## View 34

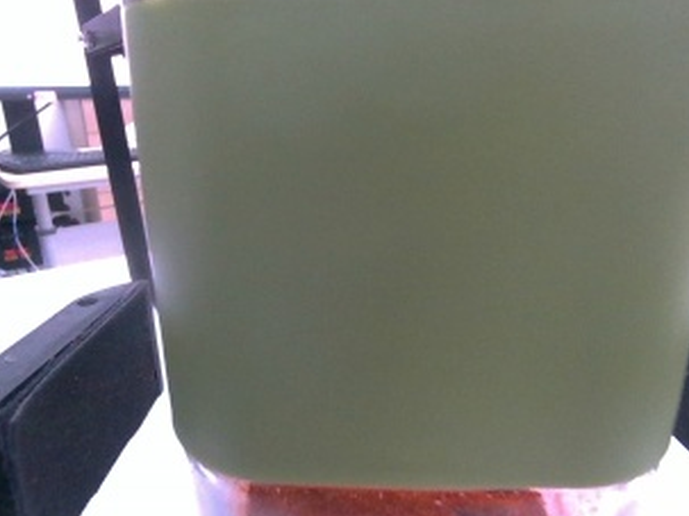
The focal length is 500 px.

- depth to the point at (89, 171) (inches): 44.3
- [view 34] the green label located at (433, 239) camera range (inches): 1.4
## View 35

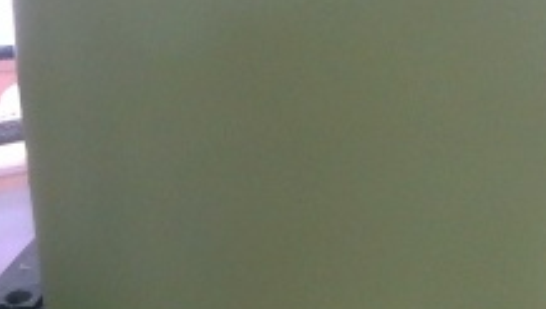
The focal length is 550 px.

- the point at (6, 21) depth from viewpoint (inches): 50.8
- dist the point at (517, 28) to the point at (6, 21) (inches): 56.6
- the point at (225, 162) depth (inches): 2.2
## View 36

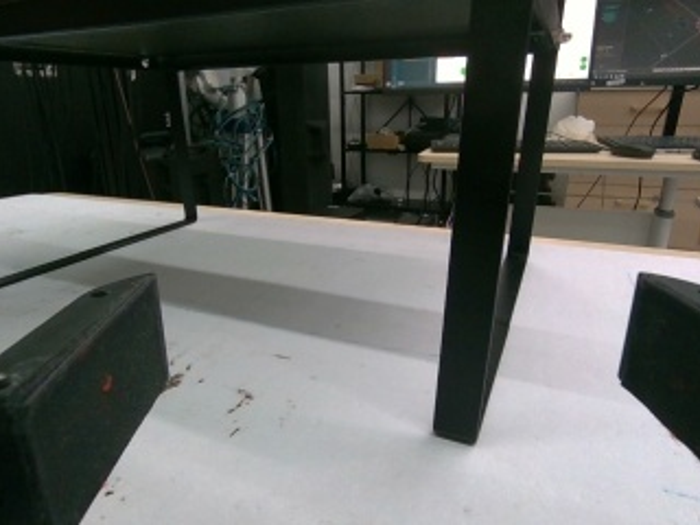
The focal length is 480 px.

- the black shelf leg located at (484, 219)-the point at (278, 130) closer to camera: black shelf leg located at (484, 219)
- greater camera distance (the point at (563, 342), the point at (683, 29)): point at (683, 29)
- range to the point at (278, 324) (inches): 9.7
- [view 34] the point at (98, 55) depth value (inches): 10.8
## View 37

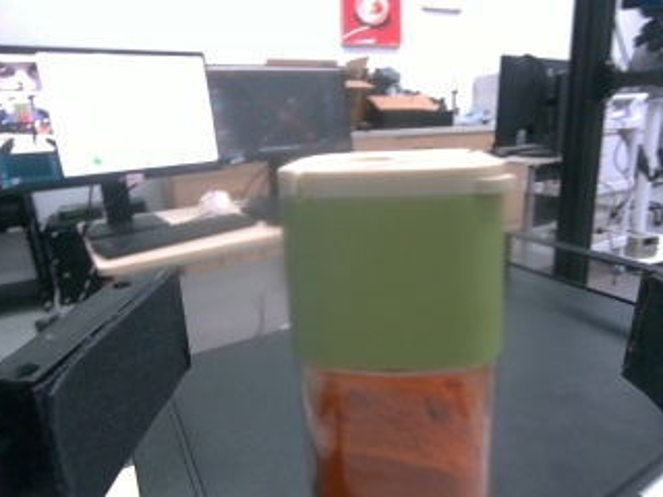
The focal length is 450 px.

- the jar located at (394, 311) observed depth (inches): 4.5
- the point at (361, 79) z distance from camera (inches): 117.8
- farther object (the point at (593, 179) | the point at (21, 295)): point at (21, 295)
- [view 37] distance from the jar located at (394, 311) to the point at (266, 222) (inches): 51.2
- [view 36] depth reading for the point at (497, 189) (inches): 5.2
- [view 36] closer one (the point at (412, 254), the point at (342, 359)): point at (342, 359)
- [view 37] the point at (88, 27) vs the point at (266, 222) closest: point at (266, 222)
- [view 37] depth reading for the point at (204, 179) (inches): 95.1
